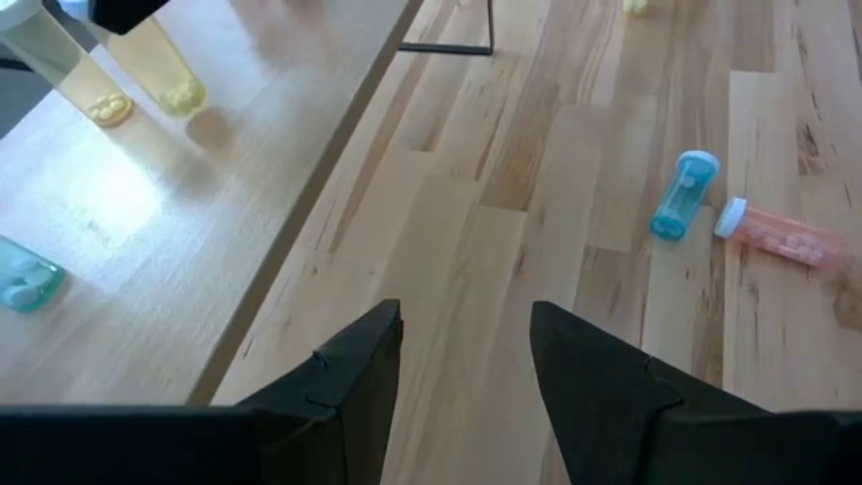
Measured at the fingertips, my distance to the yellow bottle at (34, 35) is 0.230 metres.
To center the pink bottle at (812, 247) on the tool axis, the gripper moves 0.222 metres to the right and 0.036 metres down.
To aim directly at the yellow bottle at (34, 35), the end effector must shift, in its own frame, up.
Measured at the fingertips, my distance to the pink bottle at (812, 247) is 0.272 metres.
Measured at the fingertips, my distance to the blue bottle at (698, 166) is 0.264 metres.
